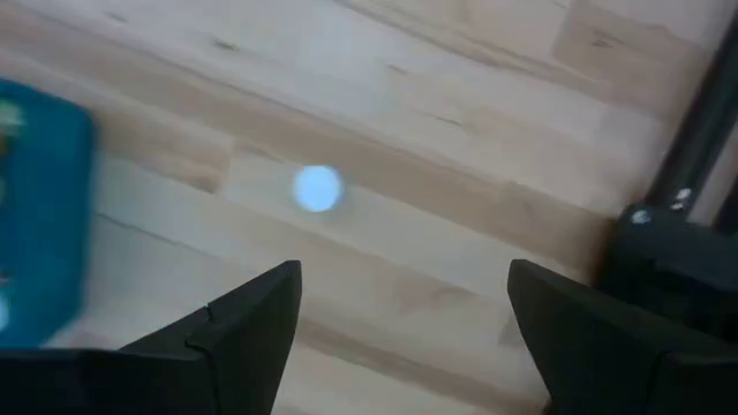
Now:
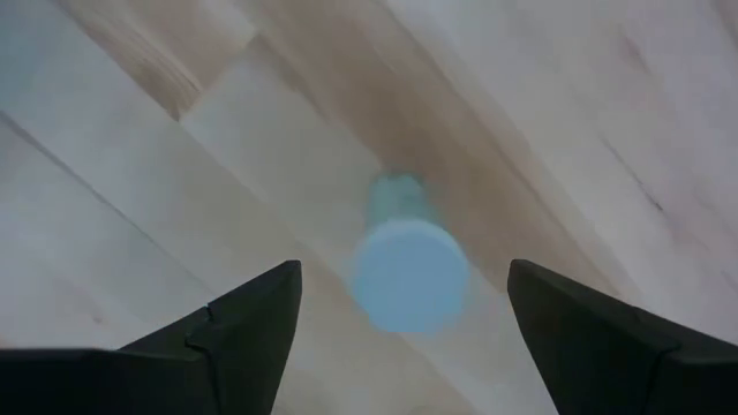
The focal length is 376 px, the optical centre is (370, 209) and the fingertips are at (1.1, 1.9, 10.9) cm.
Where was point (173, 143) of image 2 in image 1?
[221, 207]
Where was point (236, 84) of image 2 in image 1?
[236, 166]
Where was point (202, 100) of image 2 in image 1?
[225, 180]
